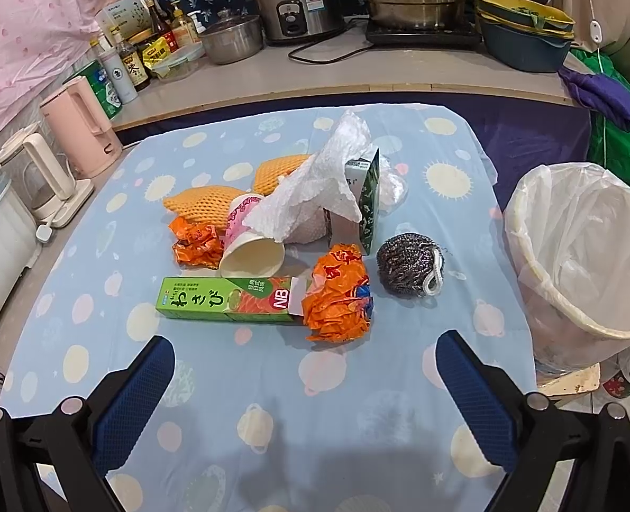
less depth (point (251, 264) vs point (330, 11))	Point (251, 264)
viewer distance to point (262, 148)	19 inches
point (508, 302) distance from viewpoint	11 inches
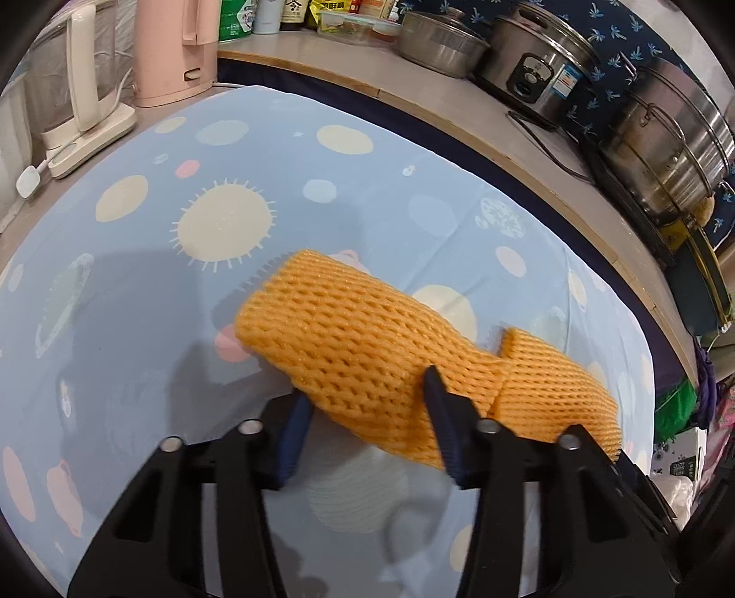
less depth (point (312, 340) vs point (590, 342))	Point (312, 340)
viewer distance to point (470, 202)	9 inches
point (351, 138) distance from viewpoint	9 inches
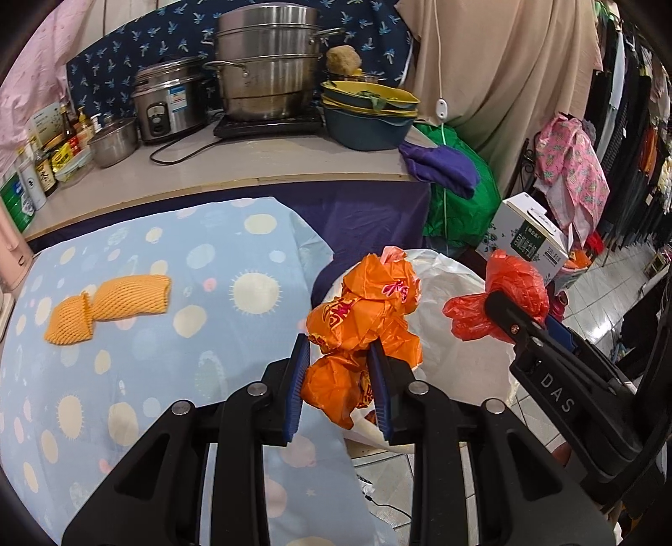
less depth (point (367, 381) vs point (308, 406))	Point (367, 381)
viewer distance to point (246, 106)	20 inches
point (160, 143) distance from viewpoint	22 inches
